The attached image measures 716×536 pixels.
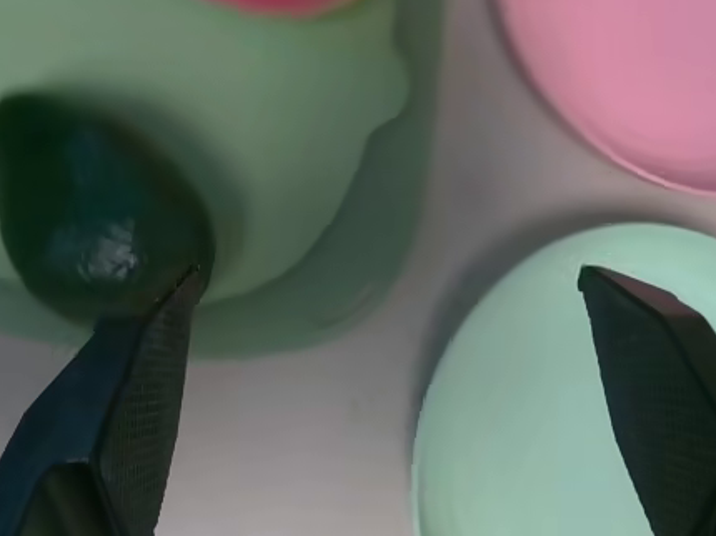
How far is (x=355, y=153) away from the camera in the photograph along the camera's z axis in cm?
24.5

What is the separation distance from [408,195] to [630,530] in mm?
145

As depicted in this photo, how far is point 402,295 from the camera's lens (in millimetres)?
241

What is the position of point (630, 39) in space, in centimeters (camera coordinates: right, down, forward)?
(11.2, -9.4, 27.0)

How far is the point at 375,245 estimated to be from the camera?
24.2 cm

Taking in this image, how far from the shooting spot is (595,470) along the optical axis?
0.240 m

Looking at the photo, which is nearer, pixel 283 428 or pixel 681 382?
pixel 681 382

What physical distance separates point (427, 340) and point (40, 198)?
0.449 ft

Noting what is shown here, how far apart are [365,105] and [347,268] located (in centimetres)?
6.3

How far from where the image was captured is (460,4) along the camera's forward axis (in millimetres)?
262

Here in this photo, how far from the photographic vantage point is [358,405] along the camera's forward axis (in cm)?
23.3

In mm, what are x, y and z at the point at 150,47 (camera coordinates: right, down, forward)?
(-76, -81, 236)

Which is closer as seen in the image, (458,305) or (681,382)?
(681,382)

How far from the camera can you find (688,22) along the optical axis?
0.277 meters

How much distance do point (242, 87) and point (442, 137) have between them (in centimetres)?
7.8

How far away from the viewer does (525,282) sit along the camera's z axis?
0.801ft

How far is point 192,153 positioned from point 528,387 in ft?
0.485

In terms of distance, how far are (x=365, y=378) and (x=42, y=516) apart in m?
0.167

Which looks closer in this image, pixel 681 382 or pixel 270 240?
pixel 681 382

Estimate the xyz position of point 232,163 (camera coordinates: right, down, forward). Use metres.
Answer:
(-0.046, -0.038, 0.236)

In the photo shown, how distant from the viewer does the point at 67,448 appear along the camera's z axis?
77 mm
